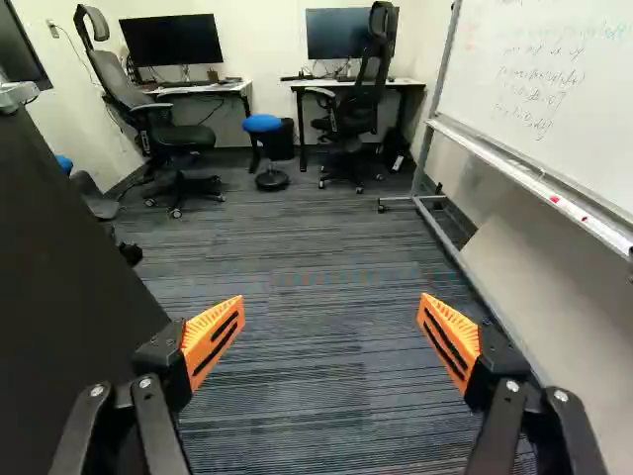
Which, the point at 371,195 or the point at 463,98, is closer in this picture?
the point at 463,98

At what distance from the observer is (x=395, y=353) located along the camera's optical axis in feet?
3.368

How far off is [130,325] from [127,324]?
0.014 metres

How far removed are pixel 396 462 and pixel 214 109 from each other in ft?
10.594

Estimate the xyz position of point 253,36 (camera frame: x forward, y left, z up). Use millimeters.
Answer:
(2177, 674, 1989)

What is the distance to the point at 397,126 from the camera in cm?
267.0

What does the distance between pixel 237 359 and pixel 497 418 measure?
1100 mm

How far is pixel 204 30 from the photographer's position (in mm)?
1979

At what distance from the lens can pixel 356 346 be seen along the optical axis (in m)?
1.049

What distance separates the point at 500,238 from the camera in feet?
3.837

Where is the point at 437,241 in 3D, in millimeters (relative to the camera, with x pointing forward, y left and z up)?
(1594, -761, 43)

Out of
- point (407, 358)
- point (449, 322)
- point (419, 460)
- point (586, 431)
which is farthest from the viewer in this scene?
point (407, 358)

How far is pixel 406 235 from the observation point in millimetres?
1657

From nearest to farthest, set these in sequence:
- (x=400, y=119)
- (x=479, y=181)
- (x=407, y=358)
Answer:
(x=407, y=358) → (x=479, y=181) → (x=400, y=119)

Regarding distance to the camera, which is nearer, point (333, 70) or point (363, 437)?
point (363, 437)

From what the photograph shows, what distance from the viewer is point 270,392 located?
0.913m

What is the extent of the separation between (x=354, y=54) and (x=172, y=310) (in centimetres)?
251.1

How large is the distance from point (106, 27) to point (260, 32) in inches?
49.82

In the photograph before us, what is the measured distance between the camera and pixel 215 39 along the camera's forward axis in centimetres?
203.1

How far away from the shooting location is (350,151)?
6.926 feet

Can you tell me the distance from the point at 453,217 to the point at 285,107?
210.2cm

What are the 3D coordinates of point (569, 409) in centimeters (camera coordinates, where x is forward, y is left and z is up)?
(9.1, -9.9, -6.5)

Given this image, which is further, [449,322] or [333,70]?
[333,70]
